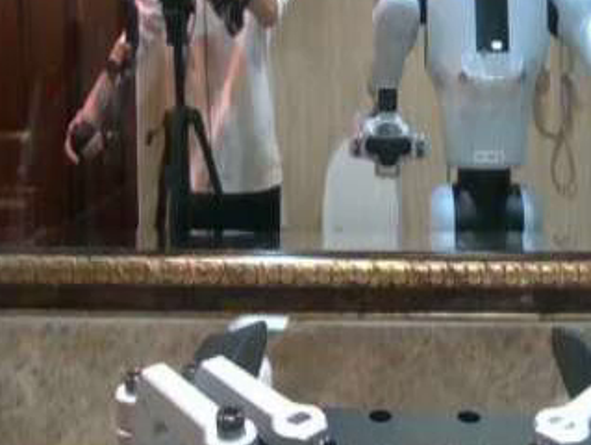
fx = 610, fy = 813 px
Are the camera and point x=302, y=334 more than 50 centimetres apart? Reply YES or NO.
YES.
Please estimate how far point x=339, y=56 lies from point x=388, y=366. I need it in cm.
258.3 centimetres.
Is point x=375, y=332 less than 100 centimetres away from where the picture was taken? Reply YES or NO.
YES.
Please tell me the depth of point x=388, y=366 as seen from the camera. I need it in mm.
663 millimetres.
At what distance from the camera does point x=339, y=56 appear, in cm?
312.2 centimetres.
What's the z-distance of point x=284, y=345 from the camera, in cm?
67.2 centimetres.
